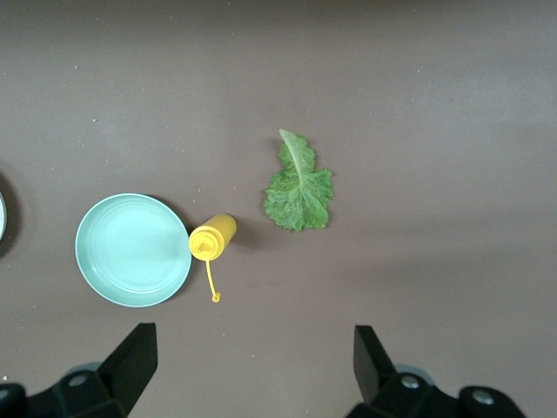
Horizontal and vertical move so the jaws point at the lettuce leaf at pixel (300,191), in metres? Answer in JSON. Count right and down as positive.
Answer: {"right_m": 0.048, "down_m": -0.045}
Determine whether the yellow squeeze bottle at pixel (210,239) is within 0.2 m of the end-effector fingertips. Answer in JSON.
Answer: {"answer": false}
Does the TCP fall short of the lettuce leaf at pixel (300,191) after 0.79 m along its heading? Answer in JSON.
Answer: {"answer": false}
